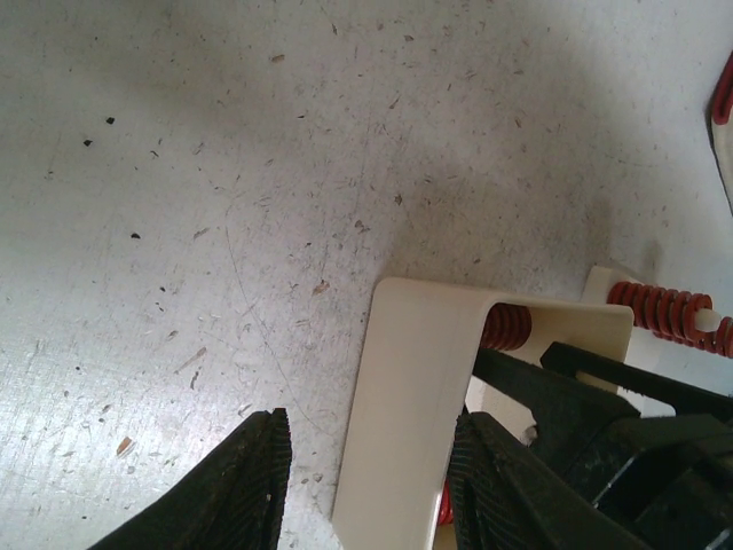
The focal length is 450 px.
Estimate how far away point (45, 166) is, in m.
0.132
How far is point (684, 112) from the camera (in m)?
0.349
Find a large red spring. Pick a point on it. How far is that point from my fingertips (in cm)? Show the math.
Where the fingertips would meet: pixel (377, 437), depth ≈ 9.5 cm
Large red spring: pixel (665, 312), depth ≈ 27.7 cm
Forward = object depth - fingertip depth = 27.7 - 9.5 = 18.2 cm
Right of the fingertips ≈ 18.2 cm
Down from the fingertips ≈ -1.4 cm
Straight-line distance = sqrt(forward^2 + right^2 + down^2) = sqrt(18.2^2 + 18.2^2 + (-1.4)^2) = 25.8 cm
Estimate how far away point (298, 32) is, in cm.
16.8
